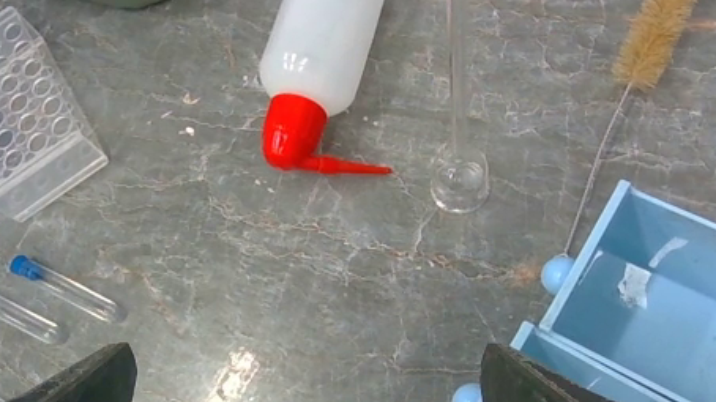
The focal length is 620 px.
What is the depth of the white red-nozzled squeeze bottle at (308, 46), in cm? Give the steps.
True span ≈ 6.1 cm
Endpoints: (265, 46), (369, 47)
Span in pixels = √((369 - 265)² + (47 - 46)²) = 104 px
Depth = focal length × true span / span in pixels = 620 × 6.1 / 104 = 36.4 cm
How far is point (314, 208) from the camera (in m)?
0.372
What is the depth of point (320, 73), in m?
0.342
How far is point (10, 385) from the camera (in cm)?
38.4
